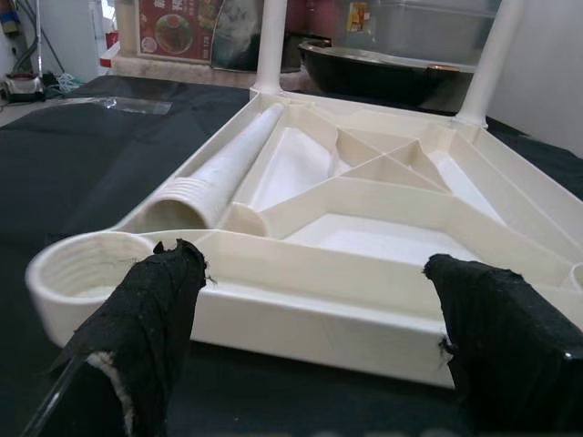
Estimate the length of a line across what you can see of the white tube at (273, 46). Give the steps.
Physical size ≈ 3.2 cm
Edge pixels: (260, 45), (282, 47)
Size in the image = sqrt((282 - 260)^2 + (47 - 45)^2) = 22 px
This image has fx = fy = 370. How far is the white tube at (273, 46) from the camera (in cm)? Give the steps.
Depth = focal length * physical size / size in the image = 370 * 3.2 / 22 = 53.8 cm
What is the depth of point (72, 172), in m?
0.315
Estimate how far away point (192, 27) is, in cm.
90.0
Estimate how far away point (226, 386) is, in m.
0.153
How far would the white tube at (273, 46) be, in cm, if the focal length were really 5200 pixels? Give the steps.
Depth = focal length * physical size / size in the image = 5200 * 3.2 / 22 = 756.4 cm
